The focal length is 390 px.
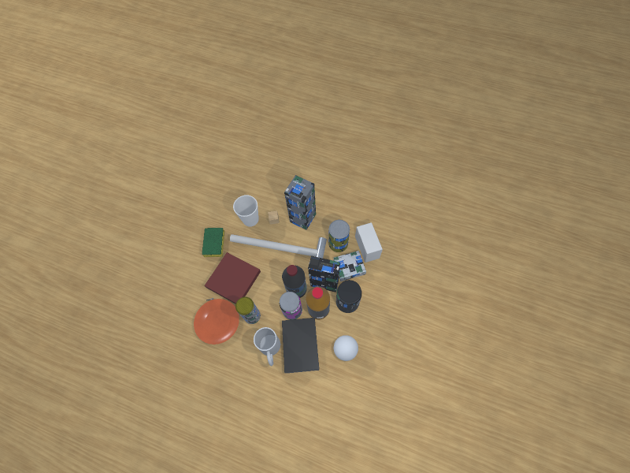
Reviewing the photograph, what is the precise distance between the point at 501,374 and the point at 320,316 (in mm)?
558

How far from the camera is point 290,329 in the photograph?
3.931 ft

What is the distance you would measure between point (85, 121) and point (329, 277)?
1.225 metres

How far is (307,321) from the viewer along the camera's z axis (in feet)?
3.962

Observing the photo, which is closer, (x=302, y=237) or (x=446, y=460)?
(x=446, y=460)

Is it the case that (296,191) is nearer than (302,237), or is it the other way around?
(296,191)

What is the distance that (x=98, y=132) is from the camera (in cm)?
156.8

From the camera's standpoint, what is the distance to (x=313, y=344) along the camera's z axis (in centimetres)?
117.9

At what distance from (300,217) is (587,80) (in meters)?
1.343

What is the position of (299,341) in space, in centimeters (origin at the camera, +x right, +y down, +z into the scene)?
(-4.6, 31.7, 118.3)

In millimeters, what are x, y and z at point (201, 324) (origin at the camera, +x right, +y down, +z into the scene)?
(-357, 275, 1230)

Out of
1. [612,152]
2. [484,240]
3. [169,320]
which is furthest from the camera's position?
[612,152]

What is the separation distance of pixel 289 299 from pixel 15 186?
3.806ft

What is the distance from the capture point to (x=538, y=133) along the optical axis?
1508mm

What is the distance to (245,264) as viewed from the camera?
1292 mm

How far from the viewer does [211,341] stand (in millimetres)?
1203

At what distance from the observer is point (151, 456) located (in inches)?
42.97
